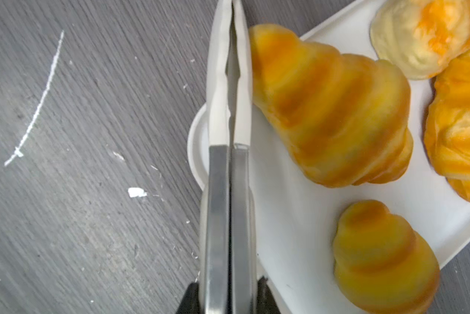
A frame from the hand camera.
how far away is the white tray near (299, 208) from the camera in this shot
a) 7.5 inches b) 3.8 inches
a
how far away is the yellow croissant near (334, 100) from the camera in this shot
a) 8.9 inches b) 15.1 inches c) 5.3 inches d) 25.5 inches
c
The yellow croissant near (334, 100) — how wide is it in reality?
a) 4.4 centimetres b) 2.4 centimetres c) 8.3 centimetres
c
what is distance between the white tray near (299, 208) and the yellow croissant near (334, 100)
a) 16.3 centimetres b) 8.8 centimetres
b
